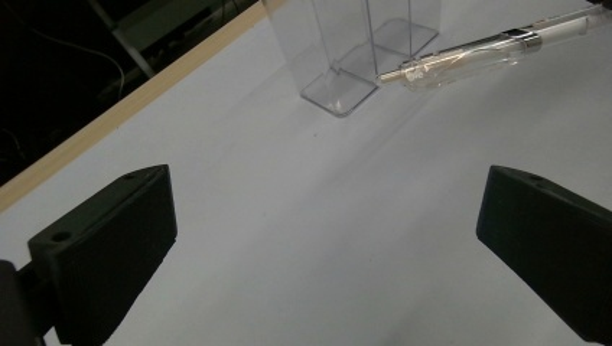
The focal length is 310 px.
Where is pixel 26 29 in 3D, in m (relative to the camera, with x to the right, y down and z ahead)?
(-1.128, -0.581, 1.257)

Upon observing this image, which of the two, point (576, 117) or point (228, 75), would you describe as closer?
point (576, 117)

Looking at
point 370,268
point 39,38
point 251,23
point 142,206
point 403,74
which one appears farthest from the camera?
point 39,38

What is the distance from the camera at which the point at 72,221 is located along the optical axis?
0.200ft

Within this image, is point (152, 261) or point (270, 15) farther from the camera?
point (270, 15)

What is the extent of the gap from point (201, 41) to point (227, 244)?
1889mm

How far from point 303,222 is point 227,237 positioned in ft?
0.184

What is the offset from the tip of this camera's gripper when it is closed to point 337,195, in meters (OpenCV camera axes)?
(0.011, 0.013, 0.101)

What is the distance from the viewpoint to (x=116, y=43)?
1482mm

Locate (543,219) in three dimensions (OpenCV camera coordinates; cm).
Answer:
(5.7, 1.1, 7.5)

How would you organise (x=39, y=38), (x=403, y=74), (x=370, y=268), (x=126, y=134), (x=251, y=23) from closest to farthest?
1. (x=403, y=74)
2. (x=370, y=268)
3. (x=126, y=134)
4. (x=251, y=23)
5. (x=39, y=38)

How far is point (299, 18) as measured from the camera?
197mm

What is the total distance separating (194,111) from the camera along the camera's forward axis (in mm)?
321

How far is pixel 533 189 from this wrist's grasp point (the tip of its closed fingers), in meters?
0.058

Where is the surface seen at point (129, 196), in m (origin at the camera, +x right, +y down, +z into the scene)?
(-0.040, 0.005, 0.070)

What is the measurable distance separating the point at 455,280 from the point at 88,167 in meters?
0.344

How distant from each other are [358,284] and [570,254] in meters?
0.118

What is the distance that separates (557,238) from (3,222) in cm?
42.7

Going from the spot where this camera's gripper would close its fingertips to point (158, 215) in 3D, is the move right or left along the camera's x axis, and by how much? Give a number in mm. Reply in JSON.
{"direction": "left", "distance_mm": 48}

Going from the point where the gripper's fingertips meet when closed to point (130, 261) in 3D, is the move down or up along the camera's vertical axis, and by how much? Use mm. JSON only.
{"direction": "down", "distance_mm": 18}

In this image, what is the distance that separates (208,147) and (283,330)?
17.2 centimetres

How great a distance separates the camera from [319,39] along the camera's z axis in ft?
0.653

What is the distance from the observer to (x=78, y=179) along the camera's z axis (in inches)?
12.31

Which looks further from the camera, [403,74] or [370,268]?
[370,268]

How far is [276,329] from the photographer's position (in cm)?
17.4

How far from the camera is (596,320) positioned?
0.212 ft

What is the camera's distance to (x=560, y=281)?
0.072 metres
